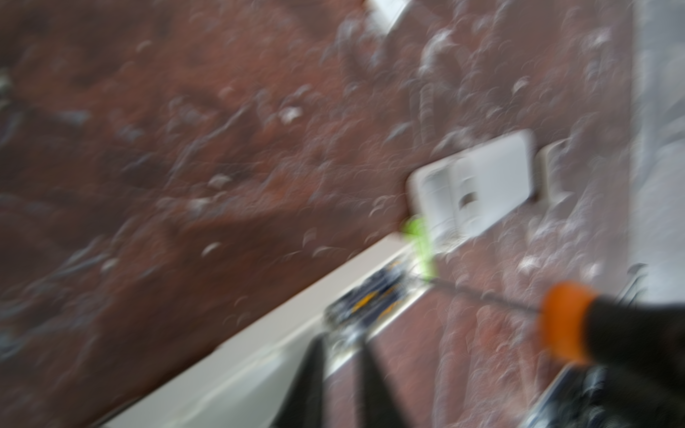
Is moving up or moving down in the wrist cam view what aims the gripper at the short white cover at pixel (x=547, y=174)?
Up, in the camera frame.

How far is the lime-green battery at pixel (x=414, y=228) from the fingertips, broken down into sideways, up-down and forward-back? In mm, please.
Head 46 mm right, 16 mm up and 63 mm forward.

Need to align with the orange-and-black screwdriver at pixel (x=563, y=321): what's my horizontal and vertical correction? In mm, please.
Correction is 53 mm right and 41 mm up.

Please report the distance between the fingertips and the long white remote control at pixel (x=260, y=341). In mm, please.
Looks like 31 mm.

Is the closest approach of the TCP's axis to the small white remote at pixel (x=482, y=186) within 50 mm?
Nope.

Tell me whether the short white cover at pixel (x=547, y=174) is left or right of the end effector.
Right, as far as I can tell.

